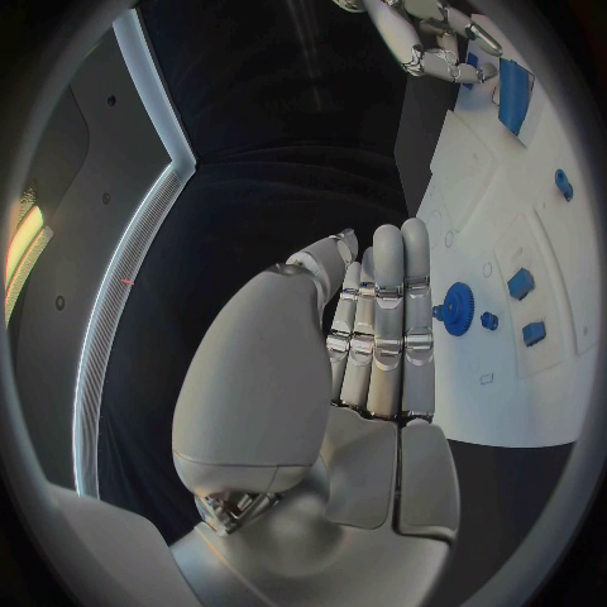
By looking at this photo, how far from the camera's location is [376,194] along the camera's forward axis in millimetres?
736

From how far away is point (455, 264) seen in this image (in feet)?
0.664

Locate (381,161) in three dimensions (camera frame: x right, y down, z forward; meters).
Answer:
(0.447, -0.670, 0.817)

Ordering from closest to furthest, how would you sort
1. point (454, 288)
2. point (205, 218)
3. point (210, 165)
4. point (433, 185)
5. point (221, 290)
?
point (454, 288), point (433, 185), point (221, 290), point (205, 218), point (210, 165)

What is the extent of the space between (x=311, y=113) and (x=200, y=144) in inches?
44.95

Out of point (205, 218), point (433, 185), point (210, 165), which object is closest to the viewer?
point (433, 185)

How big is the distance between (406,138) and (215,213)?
1018 mm

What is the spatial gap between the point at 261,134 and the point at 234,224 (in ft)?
2.355

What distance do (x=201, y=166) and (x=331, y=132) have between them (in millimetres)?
1218

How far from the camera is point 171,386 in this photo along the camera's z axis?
0.636 meters

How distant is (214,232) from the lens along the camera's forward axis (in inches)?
33.52

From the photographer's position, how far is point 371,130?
79.3cm

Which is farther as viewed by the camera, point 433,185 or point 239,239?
point 239,239

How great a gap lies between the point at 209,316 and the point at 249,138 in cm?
115.6

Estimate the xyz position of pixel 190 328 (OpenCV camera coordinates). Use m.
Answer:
(-0.545, 0.096, 0.696)

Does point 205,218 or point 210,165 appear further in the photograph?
point 210,165

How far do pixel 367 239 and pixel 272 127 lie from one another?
3.272 feet

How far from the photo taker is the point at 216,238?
0.828 m

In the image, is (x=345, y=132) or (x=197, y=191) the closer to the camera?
(x=345, y=132)

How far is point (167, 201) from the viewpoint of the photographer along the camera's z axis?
110.6 centimetres

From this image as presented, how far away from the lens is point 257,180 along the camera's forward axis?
922mm

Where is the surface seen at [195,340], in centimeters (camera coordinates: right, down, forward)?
(-49.8, 13.8, 67.0)

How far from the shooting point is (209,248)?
0.818 meters
